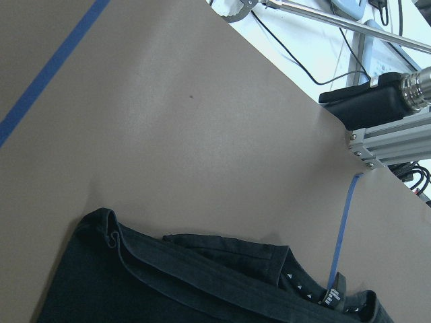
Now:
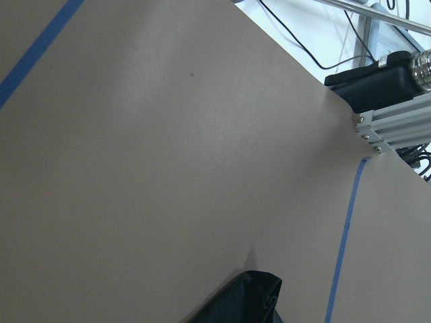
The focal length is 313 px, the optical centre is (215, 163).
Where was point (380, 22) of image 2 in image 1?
[374, 38]
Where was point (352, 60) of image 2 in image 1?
[347, 76]
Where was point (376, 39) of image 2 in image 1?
[370, 55]
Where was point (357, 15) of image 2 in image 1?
[352, 32]
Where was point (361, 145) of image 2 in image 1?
[353, 161]
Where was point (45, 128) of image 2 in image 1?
[52, 151]
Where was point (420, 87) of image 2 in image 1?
[410, 107]
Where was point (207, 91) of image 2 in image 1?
[206, 112]
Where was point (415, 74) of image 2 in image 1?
[405, 94]
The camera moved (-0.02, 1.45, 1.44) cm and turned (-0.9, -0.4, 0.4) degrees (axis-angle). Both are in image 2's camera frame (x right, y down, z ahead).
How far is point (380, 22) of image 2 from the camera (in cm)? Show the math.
In image 1: (374, 38)
Lens distortion: small
Corrected for the turn = (374, 38) rotated by (0.9, 0.4, -0.4) degrees = (377, 31)
Disparity in y = 31 - 22 = 9 px, too small to triangulate
Estimated depth ≈ 70.1 cm
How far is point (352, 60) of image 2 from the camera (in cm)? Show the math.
In image 1: (347, 76)
Lens distortion: small
Corrected for the turn = (347, 76) rotated by (0.9, 0.4, -0.4) degrees = (350, 69)
Disparity in y = 69 - 60 = 9 px, too small to triangulate
Estimated depth ≈ 65.4 cm
